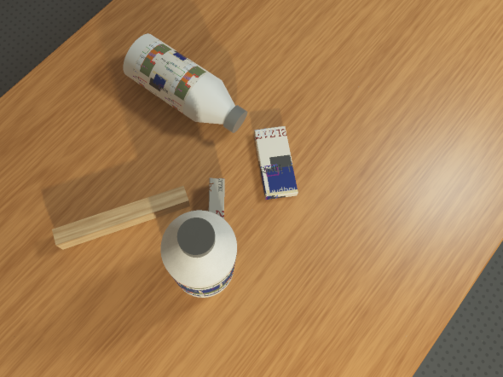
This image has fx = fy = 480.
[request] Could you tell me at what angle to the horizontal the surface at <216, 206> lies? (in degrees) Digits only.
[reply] 0
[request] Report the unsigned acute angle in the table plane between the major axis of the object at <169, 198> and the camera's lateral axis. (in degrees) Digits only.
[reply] 21
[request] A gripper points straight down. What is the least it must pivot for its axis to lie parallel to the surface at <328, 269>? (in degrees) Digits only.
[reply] 90
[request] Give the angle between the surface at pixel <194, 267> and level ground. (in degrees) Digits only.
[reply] 56
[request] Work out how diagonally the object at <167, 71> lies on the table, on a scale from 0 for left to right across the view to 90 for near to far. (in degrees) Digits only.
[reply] 35
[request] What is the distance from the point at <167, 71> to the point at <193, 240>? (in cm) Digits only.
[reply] 24.0
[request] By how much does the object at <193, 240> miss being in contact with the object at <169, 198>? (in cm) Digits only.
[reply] 3.5
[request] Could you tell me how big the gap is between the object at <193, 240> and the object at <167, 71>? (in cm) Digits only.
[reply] 11.8
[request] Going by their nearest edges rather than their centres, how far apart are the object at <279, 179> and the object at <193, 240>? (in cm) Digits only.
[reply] 6.9
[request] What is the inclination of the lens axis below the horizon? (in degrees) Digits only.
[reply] 72
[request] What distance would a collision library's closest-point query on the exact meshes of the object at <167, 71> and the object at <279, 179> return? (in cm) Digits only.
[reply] 1.6
